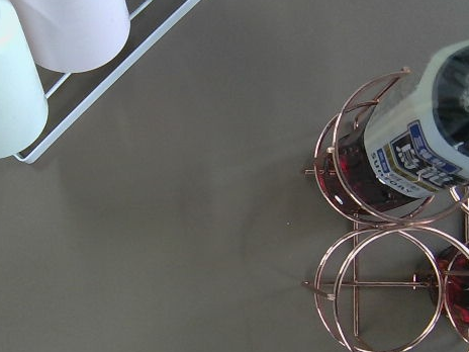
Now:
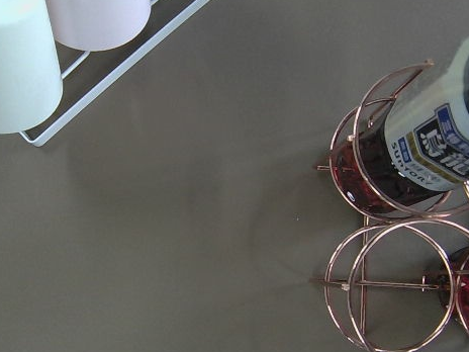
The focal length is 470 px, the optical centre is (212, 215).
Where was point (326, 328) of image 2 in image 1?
[320, 330]
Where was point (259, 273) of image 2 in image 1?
[252, 278]
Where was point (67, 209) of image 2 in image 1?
[61, 224]
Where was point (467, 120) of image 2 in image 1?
[437, 137]
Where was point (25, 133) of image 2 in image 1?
[17, 153]
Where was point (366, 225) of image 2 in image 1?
[355, 228]
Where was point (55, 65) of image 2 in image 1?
[37, 88]
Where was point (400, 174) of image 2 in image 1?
[382, 182]
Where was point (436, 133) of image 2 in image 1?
[409, 147]
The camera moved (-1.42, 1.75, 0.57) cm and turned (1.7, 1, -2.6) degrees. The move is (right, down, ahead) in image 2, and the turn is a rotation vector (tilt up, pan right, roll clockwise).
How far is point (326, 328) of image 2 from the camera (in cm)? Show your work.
In image 1: (320, 330)
Lens distortion: small
With the camera's turn undone = (320, 330) rotated by (-1.7, -1, 2.6) degrees = (307, 349)
Shift in y = 349 - 328 = 21 px
Pixels from centre = 349 - 215 = 134 px
Depth = (focal length * move down - pixels from centre * move ahead) / shift = (470 * 1.75 - 134 * 0.57) / 21 = (822.5 - 76.38) / 21 = 746.12 / 21 = 35.5 cm
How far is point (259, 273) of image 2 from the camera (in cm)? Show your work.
In image 1: (252, 278)
Lens distortion: small
With the camera's turn undone = (252, 278) rotated by (-1.7, -1, 2.6) degrees = (241, 294)
Shift in y = 294 - 273 = 21 px
Pixels from centre = 294 - 215 = 79 px
Depth = (focal length * move down - pixels from centre * move ahead) / shift = (470 * 1.75 - 79 * 0.57) / 21 = (822.5 - 45.03) / 21 = 777.47 / 21 = 37.0 cm
